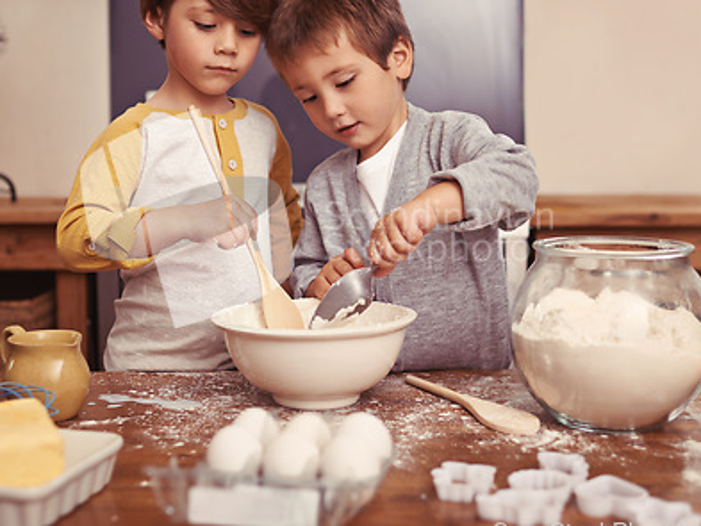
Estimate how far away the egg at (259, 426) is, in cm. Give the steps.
Edges: (241, 411), (276, 435)
Real size across the line of sight ≈ 3.4 cm
Size in the image = √((276 - 241)² + (435 - 411)²) = 42 px
Focal length ≈ 790 px
Depth = focal length · real size / size in the image = 790 · 3.4 / 42 = 64.0 cm
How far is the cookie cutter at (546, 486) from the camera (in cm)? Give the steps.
Edges: (509, 474), (571, 493)
Real size across the line of sight ≈ 5.1 cm
Size in the image = √((571 - 509)² + (493 - 474)²) = 65 px
Depth = focal length · real size / size in the image = 790 · 5.1 / 65 = 62.0 cm
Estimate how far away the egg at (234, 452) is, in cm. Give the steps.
Edges: (206, 449), (262, 449)
Real size across the line of sight ≈ 4.1 cm
Size in the image = 262 - 206 = 56 px
Depth = focal length · real size / size in the image = 790 · 4.1 / 56 = 57.8 cm
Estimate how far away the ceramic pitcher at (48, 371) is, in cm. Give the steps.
Edges: (56, 329), (56, 421)
Real size across the line of sight ≈ 9.4 cm
Size in the image = 421 - 329 = 92 px
Depth = focal length · real size / size in the image = 790 · 9.4 / 92 = 80.7 cm
